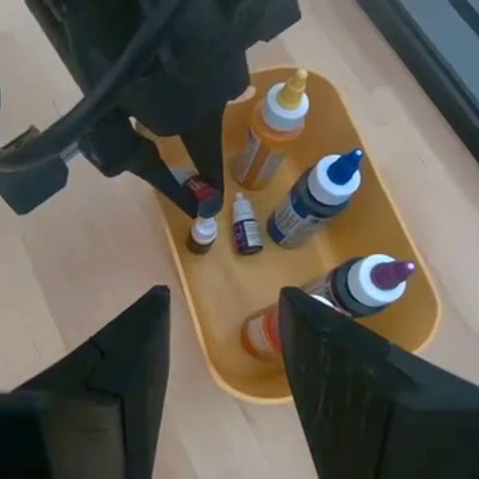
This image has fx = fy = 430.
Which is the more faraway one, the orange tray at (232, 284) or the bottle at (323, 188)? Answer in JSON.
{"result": "orange tray"}
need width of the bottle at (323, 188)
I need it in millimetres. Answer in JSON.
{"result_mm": 31}
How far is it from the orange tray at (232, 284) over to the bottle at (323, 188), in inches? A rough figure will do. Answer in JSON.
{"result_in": 4}
